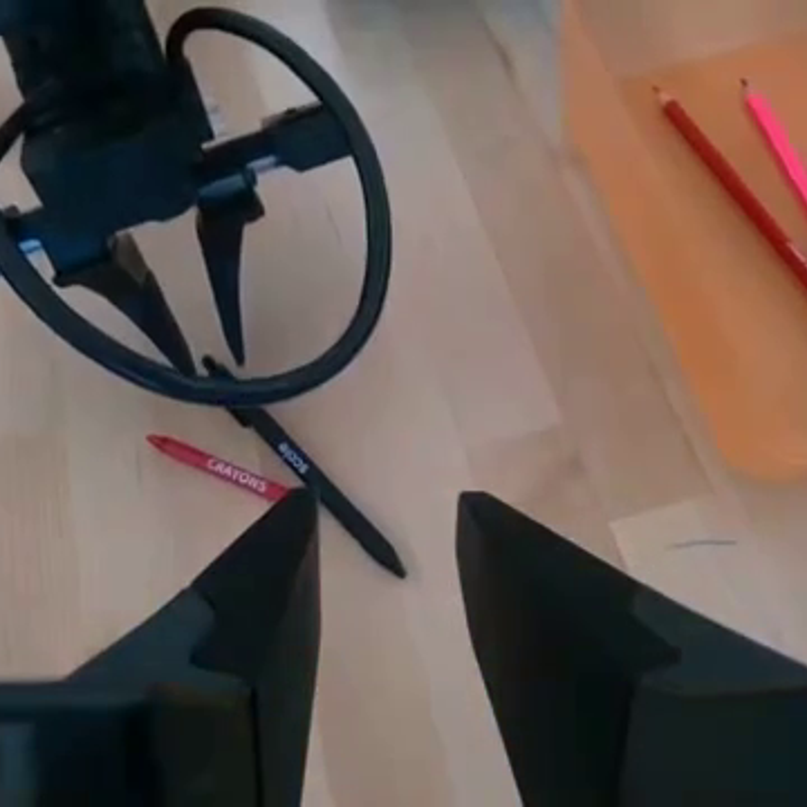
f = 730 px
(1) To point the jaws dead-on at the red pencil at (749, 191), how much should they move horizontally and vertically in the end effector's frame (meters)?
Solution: right: 0.204 meters, up: 0.025 meters
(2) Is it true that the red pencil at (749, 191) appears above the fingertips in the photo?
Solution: yes
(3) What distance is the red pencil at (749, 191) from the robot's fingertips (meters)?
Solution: about 0.348 meters
